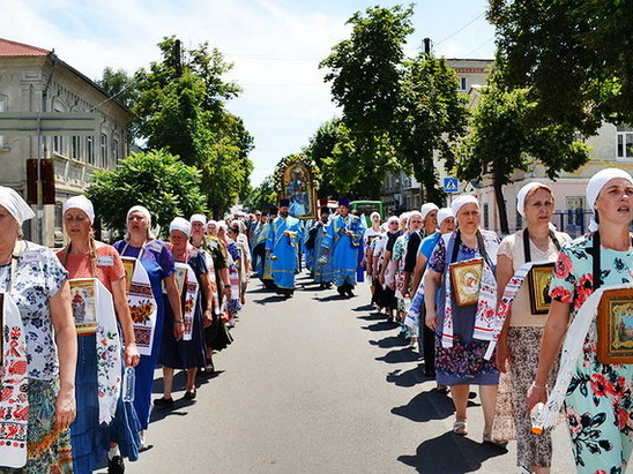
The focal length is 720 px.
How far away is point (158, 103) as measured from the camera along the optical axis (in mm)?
35467

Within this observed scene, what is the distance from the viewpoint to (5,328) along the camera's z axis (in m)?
3.18

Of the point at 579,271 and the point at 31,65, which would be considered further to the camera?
the point at 31,65

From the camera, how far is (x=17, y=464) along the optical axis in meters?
3.11

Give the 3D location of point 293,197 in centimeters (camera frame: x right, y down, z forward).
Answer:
(-111, -194, 3567)

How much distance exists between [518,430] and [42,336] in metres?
2.94

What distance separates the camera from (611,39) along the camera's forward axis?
1586cm

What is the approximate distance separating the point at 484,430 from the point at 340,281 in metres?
12.2

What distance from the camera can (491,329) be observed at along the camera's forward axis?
5.47m

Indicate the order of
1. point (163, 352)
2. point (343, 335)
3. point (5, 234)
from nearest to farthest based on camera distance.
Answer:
point (5, 234) → point (163, 352) → point (343, 335)

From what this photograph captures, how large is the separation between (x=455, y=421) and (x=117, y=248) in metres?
3.30

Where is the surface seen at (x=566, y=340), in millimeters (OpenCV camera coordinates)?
(1177, 490, 3456)

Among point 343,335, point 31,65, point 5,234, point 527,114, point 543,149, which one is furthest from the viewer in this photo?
point 543,149

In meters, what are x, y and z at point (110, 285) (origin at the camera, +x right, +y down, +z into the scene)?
(-1.40, 0.33, 4.86)

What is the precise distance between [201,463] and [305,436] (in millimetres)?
1020

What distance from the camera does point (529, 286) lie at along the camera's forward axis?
468 centimetres

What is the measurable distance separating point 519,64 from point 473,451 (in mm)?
17197

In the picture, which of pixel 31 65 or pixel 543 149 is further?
pixel 543 149

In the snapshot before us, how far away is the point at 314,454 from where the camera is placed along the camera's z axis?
219 inches

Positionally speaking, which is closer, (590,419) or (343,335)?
(590,419)

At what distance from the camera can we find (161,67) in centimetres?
3851

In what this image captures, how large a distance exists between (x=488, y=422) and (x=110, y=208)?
10506 mm

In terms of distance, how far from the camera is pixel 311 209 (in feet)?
118
